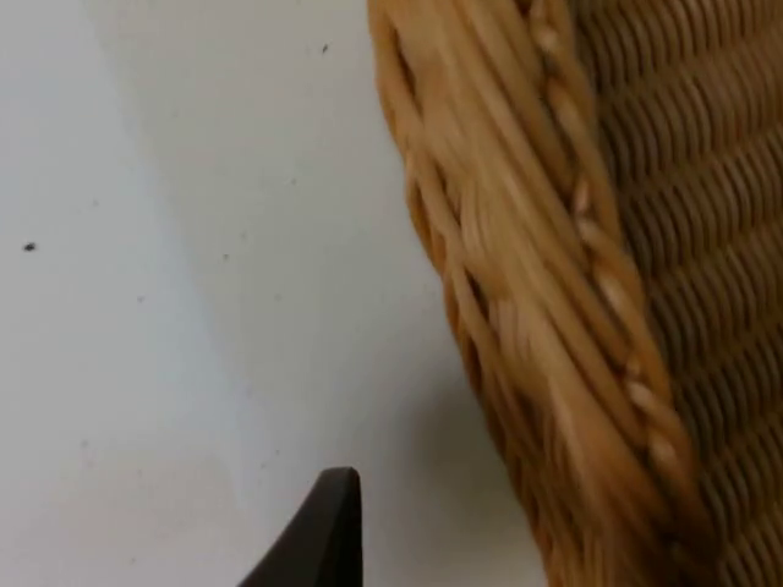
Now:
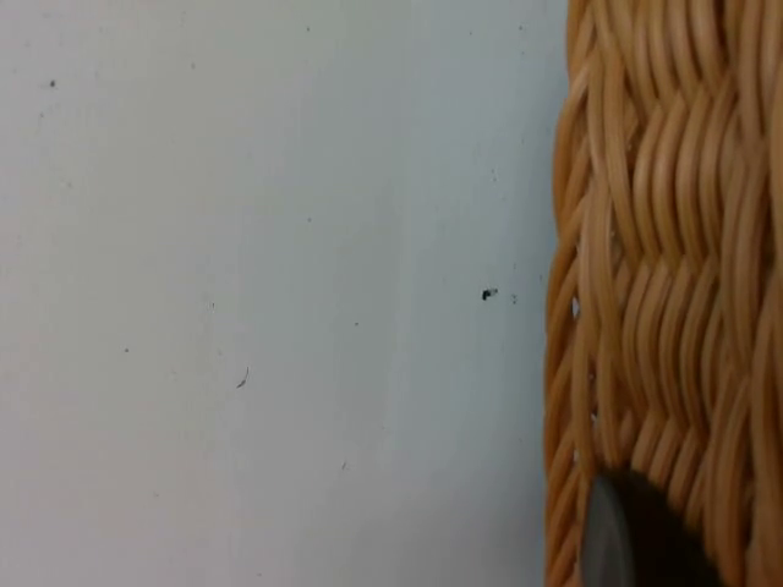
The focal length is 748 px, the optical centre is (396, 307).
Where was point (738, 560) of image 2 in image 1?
on the gripper
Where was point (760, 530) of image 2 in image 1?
on the gripper
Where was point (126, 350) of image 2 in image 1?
out of view
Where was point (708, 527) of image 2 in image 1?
on the gripper
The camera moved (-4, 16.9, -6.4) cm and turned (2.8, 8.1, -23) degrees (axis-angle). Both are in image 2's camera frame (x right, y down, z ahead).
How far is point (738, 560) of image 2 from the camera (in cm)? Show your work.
In image 1: it moves with the camera, so can't triangulate
Depth by eye ~ 10.7 cm
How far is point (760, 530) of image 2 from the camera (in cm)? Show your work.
In image 1: it moves with the camera, so can't triangulate
Depth by eye ~ 10.1 cm
